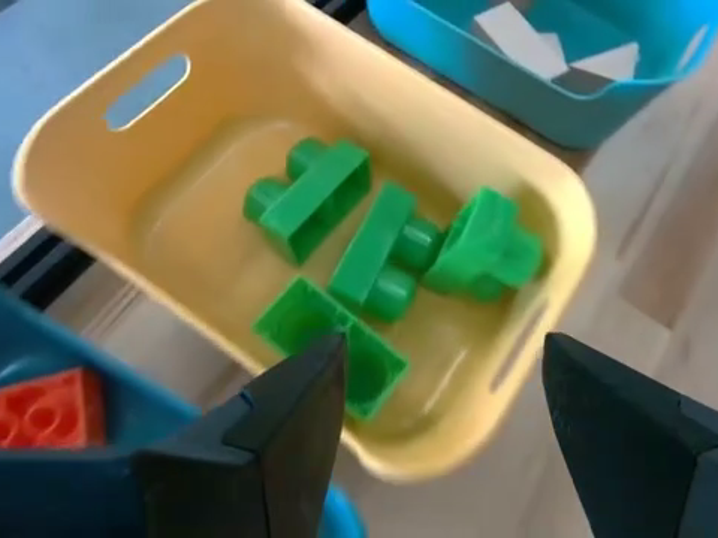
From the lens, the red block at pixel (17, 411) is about 21.5 cm away.
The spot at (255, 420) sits 6.7 cm from the camera.
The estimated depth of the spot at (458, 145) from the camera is 22.5 cm.
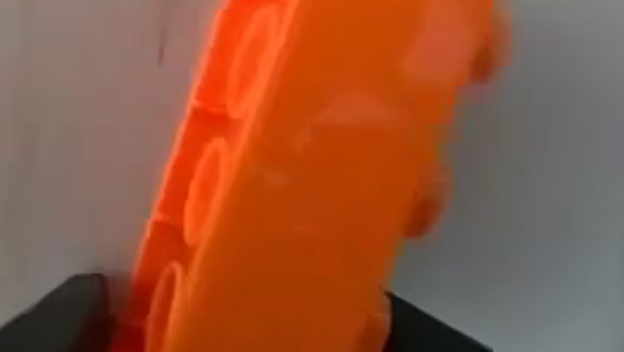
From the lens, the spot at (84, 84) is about 9.6 cm away.
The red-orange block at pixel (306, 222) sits 7.5 cm from the camera.
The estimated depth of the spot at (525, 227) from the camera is 11.9 cm.
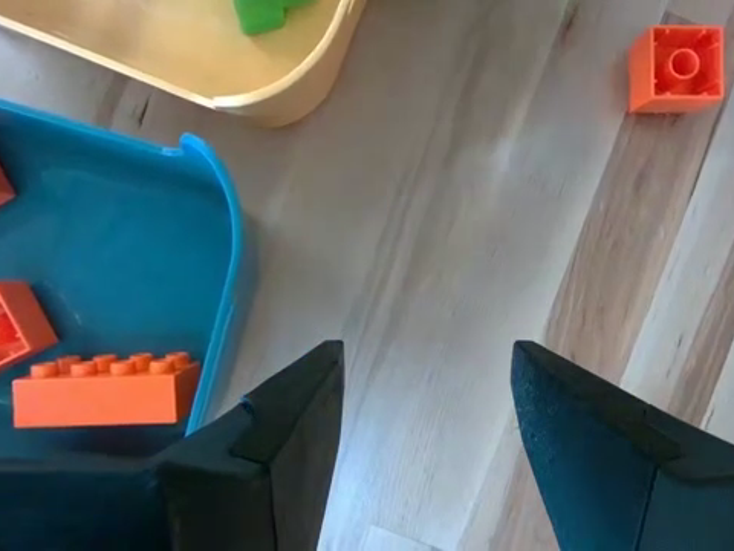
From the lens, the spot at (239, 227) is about 15.3 cm away.
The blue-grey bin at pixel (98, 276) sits 23.2 cm from the camera.
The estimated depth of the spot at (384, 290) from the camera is 23.3 cm.
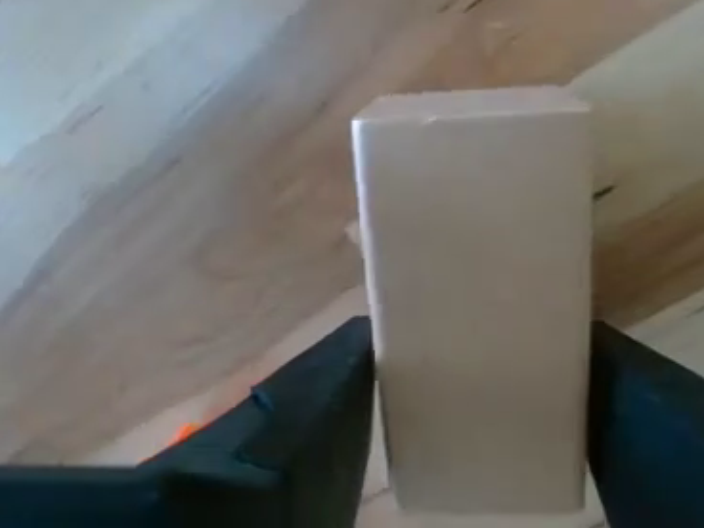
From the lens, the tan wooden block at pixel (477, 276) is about 8.4 cm away.
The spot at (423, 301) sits 8.7 cm from the camera.
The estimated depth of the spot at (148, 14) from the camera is 10.7 cm.
